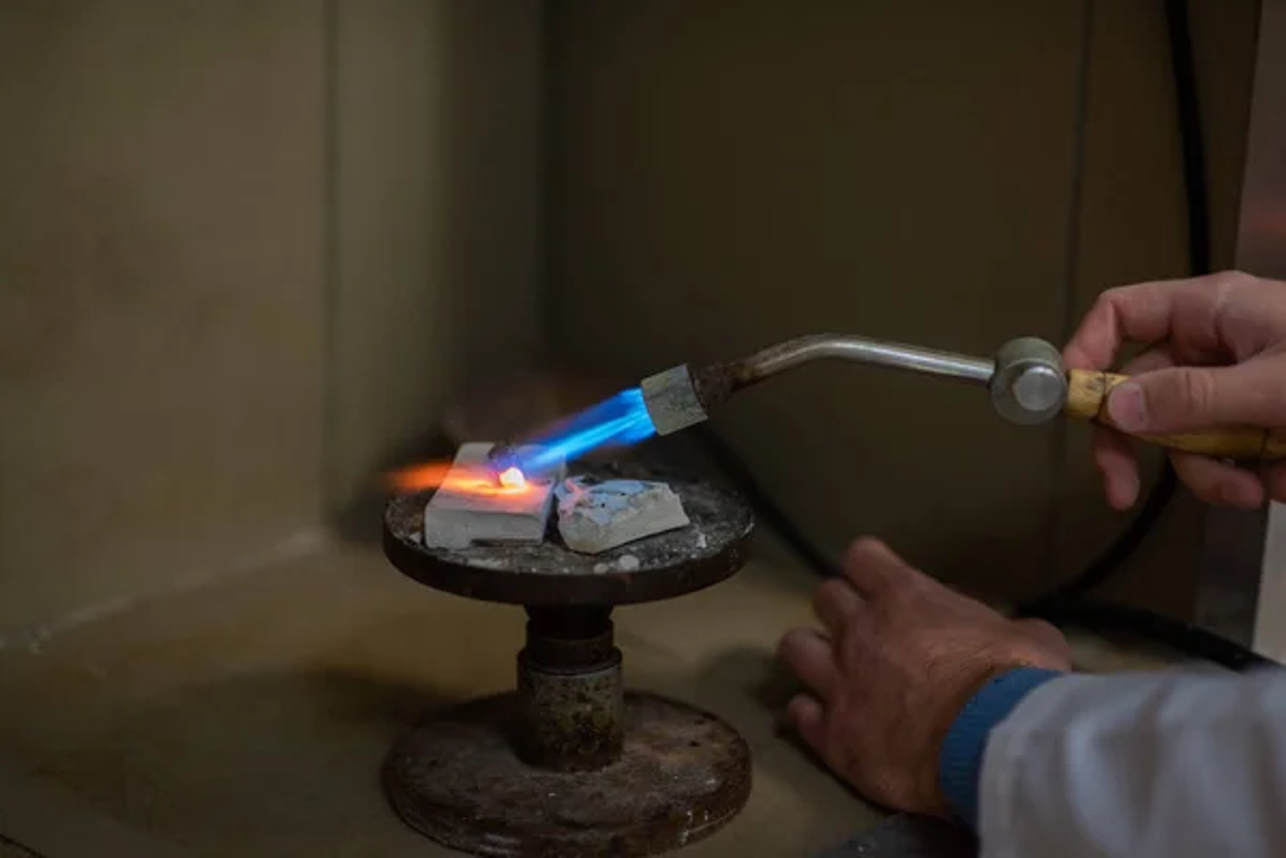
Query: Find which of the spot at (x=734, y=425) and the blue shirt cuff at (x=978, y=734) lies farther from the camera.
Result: The farther one is the spot at (x=734, y=425).
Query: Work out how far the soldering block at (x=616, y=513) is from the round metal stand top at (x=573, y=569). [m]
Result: It's about 0.045 m.
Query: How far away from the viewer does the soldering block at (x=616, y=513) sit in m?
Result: Approximately 1.134 m.
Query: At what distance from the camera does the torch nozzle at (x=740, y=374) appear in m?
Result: Roughly 1.169 m.
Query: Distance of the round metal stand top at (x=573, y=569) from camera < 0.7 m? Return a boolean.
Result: false
